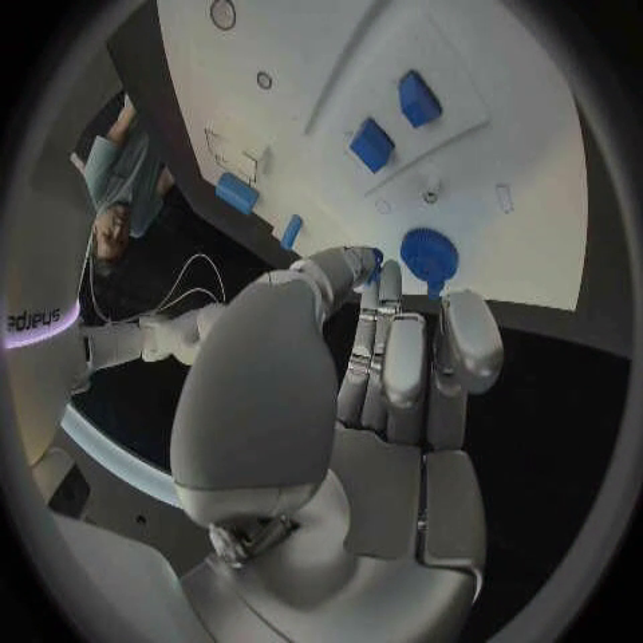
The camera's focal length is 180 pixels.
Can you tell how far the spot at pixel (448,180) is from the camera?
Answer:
93 mm
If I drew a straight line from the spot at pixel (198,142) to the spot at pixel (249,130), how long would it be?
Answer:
132 mm
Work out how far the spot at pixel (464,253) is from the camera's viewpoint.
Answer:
138 mm
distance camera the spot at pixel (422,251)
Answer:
155 mm
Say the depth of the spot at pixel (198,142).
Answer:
175 mm
